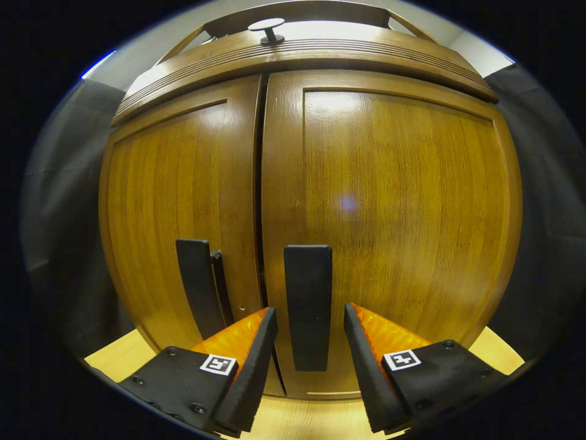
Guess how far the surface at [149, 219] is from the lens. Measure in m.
Approximately 0.174 metres
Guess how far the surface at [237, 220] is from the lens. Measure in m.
Approximately 0.158 metres
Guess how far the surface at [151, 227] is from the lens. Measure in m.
Approximately 0.174 metres
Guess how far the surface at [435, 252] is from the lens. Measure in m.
Approximately 0.134 metres
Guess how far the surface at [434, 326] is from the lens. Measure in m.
Approximately 0.141 metres
